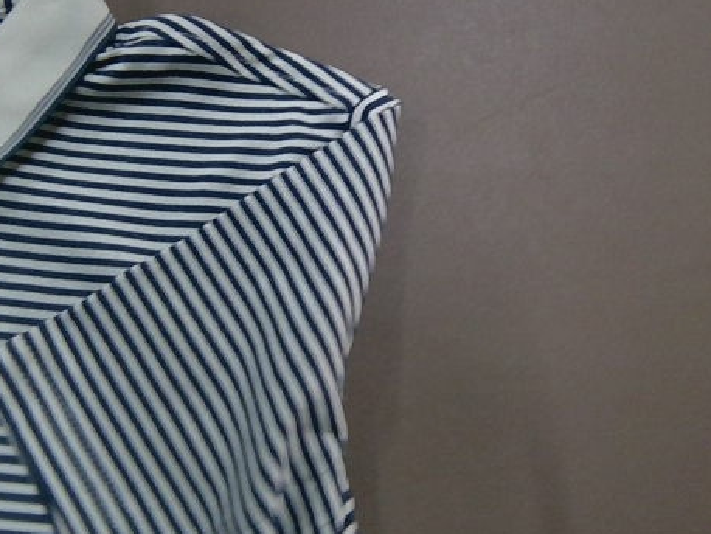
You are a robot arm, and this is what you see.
[request] how far between the surface at [581, 367] and the surface at [222, 314]
A: 7.5cm
B: 4.2cm
C: 13.4cm
[reply] C
[request] how far between the surface at [227, 497] and the surface at [441, 126]
A: 76.6cm
B: 35.4cm
C: 165.8cm
D: 16.3cm
[reply] D
[request] how far between the surface at [354, 114] and the surface at [576, 399]
A: 28.2cm
B: 6.6cm
C: 3.2cm
D: 13.7cm
[reply] D
[request] What's the camera depth reading for the surface at [441, 126]?
A: 29.1cm
B: 13.3cm
[reply] A
[request] Depth to the surface at [354, 114], please.
A: 131.0cm
B: 27.9cm
C: 60.4cm
D: 12.9cm
[reply] B
[request] If I'm looking through this camera, how far away is the surface at [222, 314]?
A: 15.0cm
B: 46.7cm
C: 82.4cm
D: 26.5cm
[reply] D
[request] Is the surface at [581, 367] out past 10cm from the camera?
A: Yes
B: No
[reply] A
